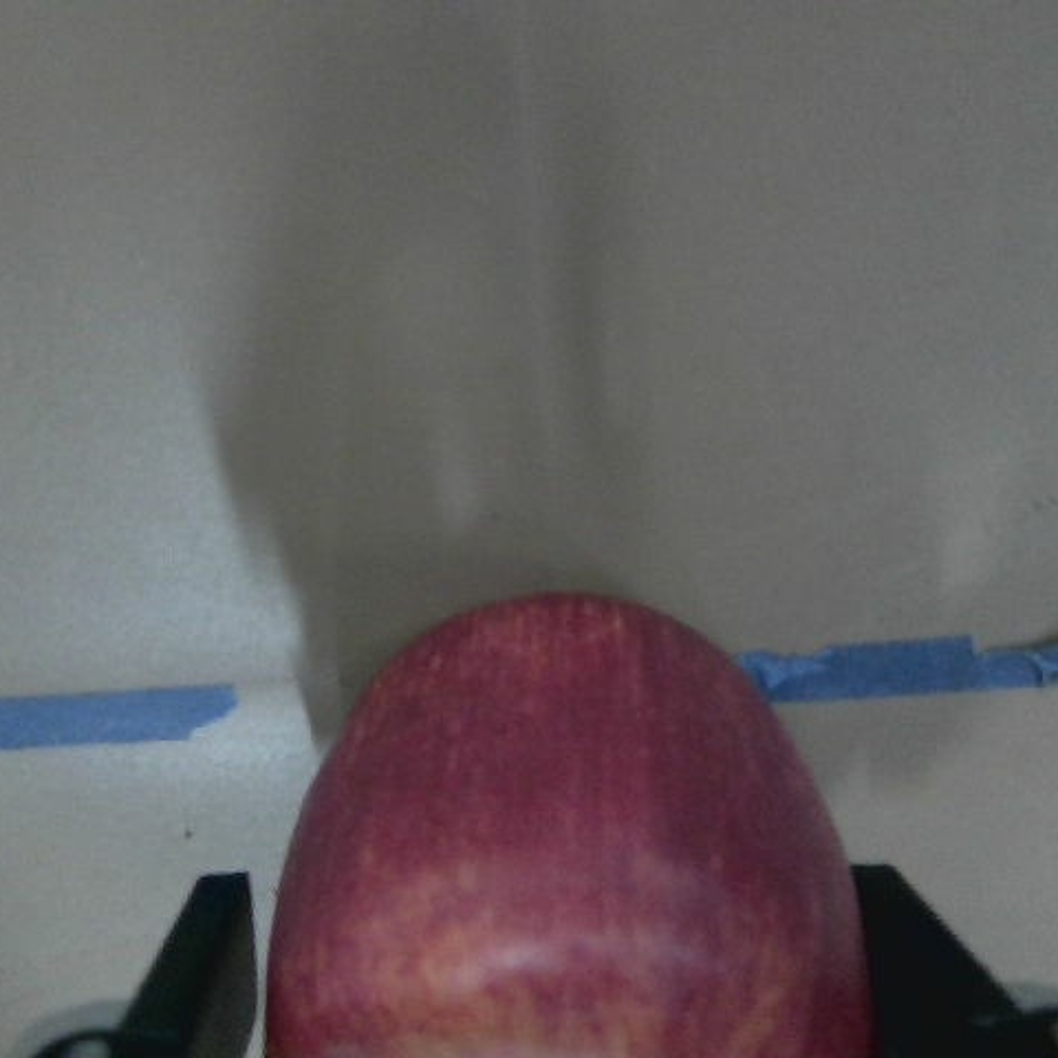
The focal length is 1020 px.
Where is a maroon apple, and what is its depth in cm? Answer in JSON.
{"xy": [565, 849], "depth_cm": 10.9}
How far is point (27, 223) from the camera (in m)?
0.127
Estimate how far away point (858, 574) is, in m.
0.143
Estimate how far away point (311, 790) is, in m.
0.138
